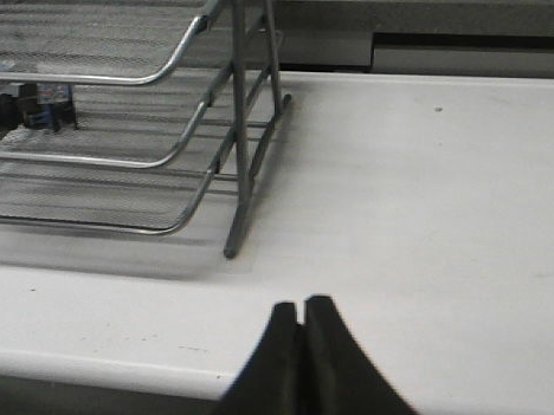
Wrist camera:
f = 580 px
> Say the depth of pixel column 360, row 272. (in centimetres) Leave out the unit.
46.0
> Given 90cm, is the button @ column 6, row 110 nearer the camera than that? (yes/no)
Yes
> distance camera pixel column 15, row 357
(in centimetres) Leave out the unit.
41.6
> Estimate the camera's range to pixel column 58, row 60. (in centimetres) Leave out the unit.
42.4
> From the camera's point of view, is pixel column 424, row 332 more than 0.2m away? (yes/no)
Yes
